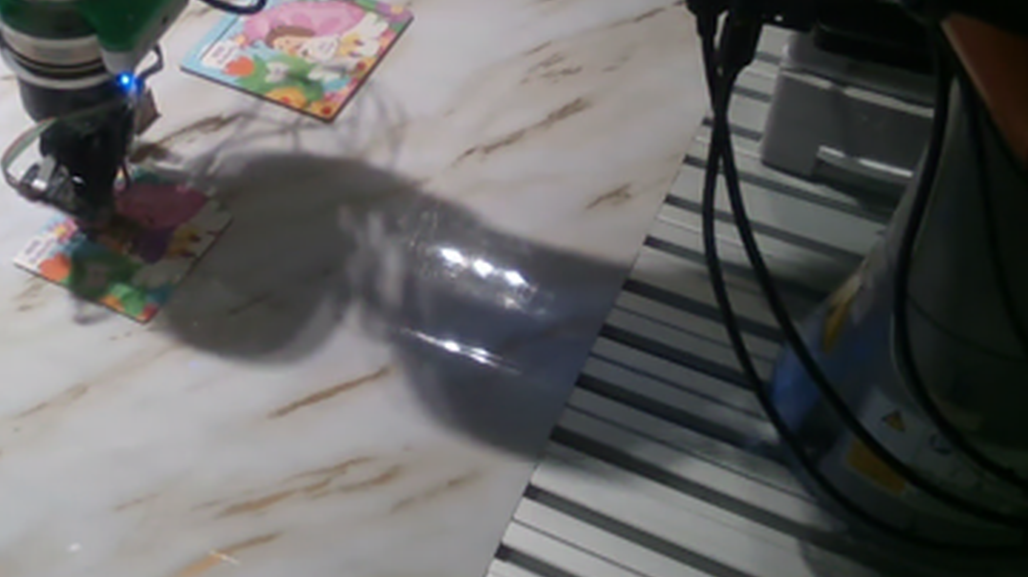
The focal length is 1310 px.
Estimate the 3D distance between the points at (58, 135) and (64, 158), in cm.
1.9
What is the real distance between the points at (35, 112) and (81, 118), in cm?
3.1
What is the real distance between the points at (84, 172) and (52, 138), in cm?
5.8
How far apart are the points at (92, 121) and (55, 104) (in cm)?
2.7
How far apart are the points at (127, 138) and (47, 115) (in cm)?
10.8
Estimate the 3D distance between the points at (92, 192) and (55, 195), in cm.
5.6
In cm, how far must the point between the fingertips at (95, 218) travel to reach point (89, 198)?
5.2
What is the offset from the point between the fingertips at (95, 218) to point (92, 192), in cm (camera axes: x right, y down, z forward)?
0.9, -1.9, -5.0
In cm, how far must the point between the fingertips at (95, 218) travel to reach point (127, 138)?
7.0
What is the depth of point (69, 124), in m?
0.845
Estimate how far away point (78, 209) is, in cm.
90.9
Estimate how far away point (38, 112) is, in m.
0.844
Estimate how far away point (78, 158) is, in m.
0.885
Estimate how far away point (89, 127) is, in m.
0.850
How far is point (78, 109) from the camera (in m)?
0.835
